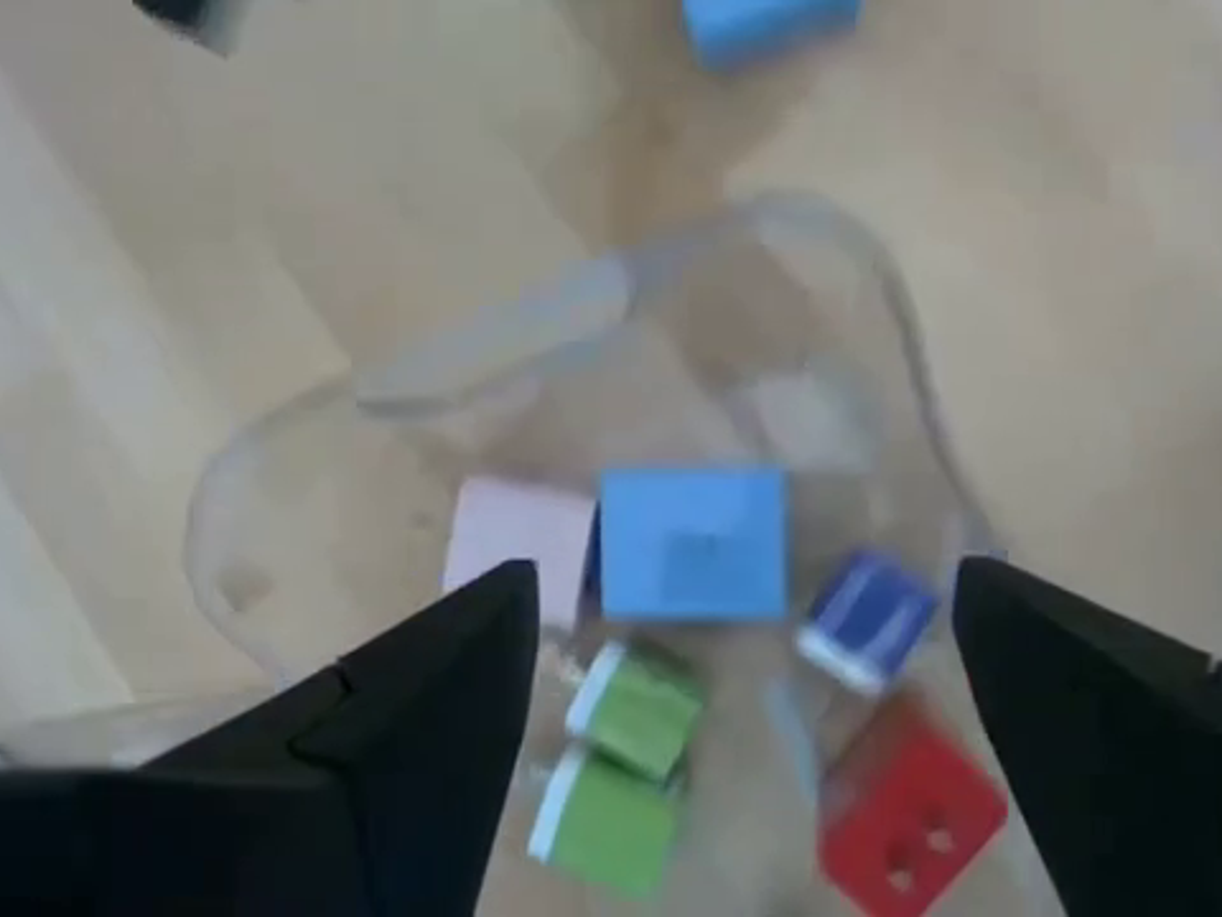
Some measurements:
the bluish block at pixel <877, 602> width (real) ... 29 millimeters
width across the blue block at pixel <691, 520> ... 54 millimeters
